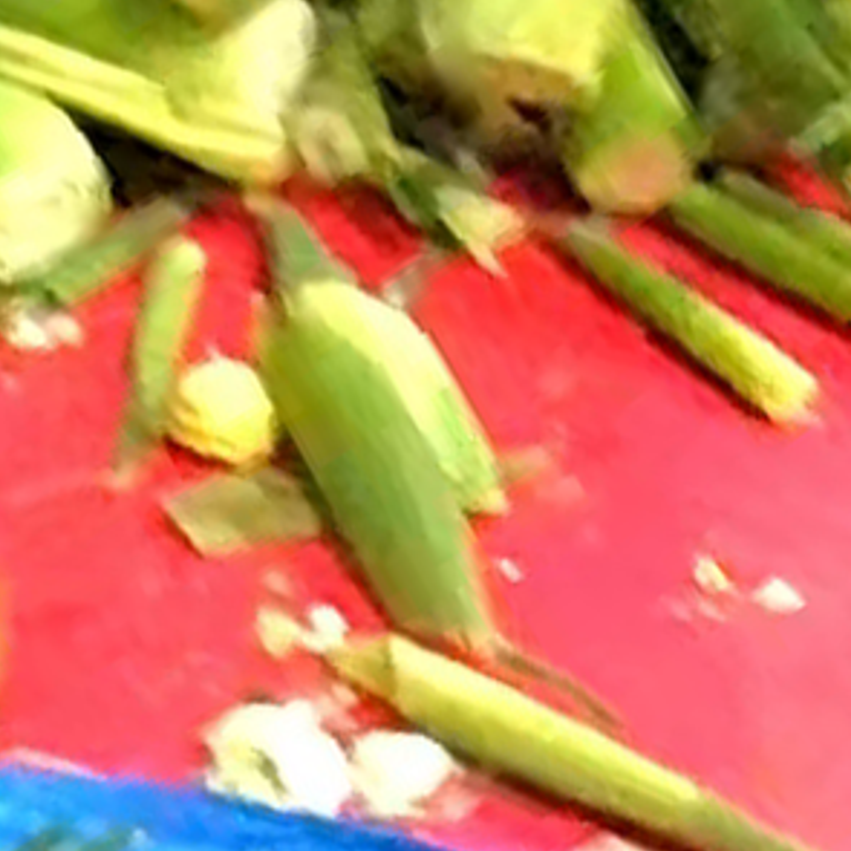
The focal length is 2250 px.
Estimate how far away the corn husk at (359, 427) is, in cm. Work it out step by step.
Opposite edges: (253, 201), (482, 656)
Real span ≈ 17.5 cm
Span in pixels = √((482 − 253)² + (656 − 201)²) = 509 px
Distance = focal length × real span ÷ span in pixels = 2250 × 17.5 ÷ 509 = 77.4 cm
